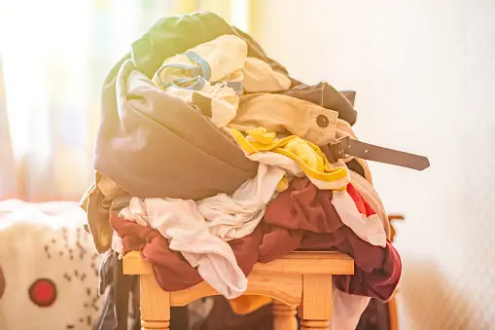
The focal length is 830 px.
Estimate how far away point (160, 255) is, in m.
1.181
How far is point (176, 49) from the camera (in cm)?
138.1
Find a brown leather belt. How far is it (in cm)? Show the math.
Position in the image: (373, 154)
Edges: (323, 147), (429, 163)
Size in the image = √((429 − 323)² + (163 − 147)²) = 107 px
Actual size ≈ 16.5 cm
Depth = focal length × actual size ÷ size in the image = 830 × 16.5 ÷ 107 = 128.0 cm
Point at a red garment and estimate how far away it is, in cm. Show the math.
Position in the image: (279, 239)
Edges: (124, 242), (396, 251)
Size in the image = √((396 − 124)² + (251 − 242)²) = 272 px
Actual size ≈ 39.7 cm
Depth = focal length × actual size ÷ size in the image = 830 × 39.7 ÷ 272 = 121.1 cm
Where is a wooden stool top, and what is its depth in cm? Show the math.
Position in the image: (261, 275)
Edges: (124, 273), (352, 271)
Size in the image = √((352 − 124)² + (273 − 271)²) = 228 px
Actual size ≈ 33.8 cm
Depth = focal length × actual size ÷ size in the image = 830 × 33.8 ÷ 228 = 123.0 cm
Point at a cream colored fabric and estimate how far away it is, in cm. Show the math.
Position in the image: (191, 240)
Edges: (133, 198), (246, 288)
Size in the image = √((246 − 133)² + (288 − 198)²) = 144 px
Actual size ≈ 20.6 cm
Depth = focal length × actual size ÷ size in the image = 830 × 20.6 ÷ 144 = 118.7 cm
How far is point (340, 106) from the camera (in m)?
1.381
